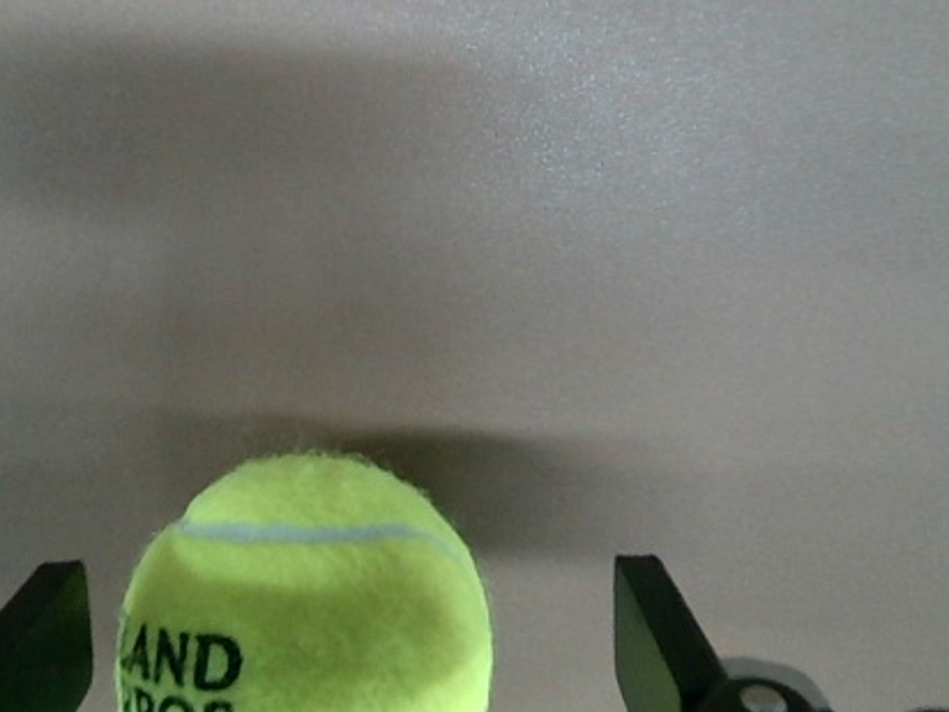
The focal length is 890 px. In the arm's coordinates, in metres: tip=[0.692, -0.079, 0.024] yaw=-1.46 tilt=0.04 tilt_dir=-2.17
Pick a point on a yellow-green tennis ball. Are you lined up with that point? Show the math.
Yellow-green tennis ball: pixel (302, 630)
Spot straight below the gripper: (351, 574)
Error right in the picture ≈ -0.006 m
Error up in the picture ≈ 0.008 m (measured in the arm's xy plane; from this camera angle, the point appears below the landing spot)
Picture right, in the arm's axes = (cos(yaw), sin(yaw)) = (cos(-1.46), sin(-1.46)) = (0.111, -0.994)
Picture up, in the arm's axes = (-sin(yaw), cos(yaw)) = (0.994, 0.111)
Move = error right · picture right + error up · picture up = -0.006 · (0.111, -0.994) + 0.008 · (0.994, 0.111) = (0.007, 0.007) m
Target = tip + move = (0.692, -0.079) + (0.007, 0.007) = (0.699, -0.072) m
Distance to move = √(0.007² + 0.007²) = 0.010 m
Lined up (within 0.02 m)? 0.010 < 0.02, so yes
